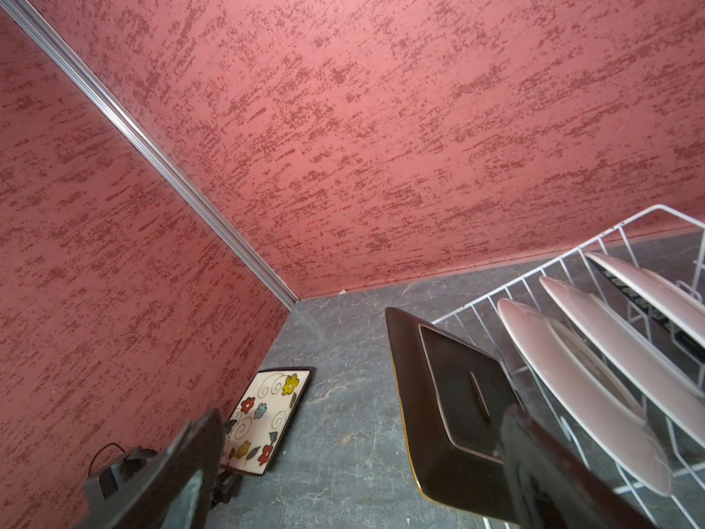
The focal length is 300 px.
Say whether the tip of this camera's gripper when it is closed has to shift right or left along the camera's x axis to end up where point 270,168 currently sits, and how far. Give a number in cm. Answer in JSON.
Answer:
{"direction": "left", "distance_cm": 18.7}

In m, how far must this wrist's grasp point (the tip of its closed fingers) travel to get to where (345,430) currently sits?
0.51

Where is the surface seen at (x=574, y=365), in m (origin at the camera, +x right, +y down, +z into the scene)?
(0.198, 0.084, 0.263)

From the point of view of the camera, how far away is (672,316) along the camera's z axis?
8.68 inches

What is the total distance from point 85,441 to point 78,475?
5.4cm

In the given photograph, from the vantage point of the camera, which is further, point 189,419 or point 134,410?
point 189,419

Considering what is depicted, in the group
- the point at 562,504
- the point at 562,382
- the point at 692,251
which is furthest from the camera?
the point at 692,251

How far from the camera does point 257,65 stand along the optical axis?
51.8 cm

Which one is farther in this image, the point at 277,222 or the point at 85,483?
the point at 277,222

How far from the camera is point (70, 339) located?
614mm

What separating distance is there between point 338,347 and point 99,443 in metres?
0.51

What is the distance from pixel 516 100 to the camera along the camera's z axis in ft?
1.37

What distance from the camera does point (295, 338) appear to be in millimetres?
849

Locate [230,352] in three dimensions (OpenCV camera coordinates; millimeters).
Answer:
(-347, 233, 858)

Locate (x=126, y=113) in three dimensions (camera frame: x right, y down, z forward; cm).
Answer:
(-54.9, -34.4, 72.5)

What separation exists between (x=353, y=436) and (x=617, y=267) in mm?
452

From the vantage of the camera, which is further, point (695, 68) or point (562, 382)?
point (695, 68)

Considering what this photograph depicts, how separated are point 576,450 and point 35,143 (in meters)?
1.05

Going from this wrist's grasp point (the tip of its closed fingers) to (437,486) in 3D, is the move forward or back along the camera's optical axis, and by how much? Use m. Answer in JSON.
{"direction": "forward", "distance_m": 0.127}

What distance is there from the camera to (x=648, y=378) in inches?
8.80

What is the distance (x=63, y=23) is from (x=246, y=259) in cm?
61.7

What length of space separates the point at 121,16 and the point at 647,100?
0.87 metres

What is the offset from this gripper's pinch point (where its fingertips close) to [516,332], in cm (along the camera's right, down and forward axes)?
(15.6, 1.3, 18.8)

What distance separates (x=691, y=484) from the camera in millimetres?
279

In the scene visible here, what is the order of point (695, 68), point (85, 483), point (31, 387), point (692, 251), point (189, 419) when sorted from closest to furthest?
point (695, 68) < point (692, 251) < point (85, 483) < point (31, 387) < point (189, 419)

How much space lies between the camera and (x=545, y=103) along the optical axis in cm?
40.7

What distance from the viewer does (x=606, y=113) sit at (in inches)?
15.44
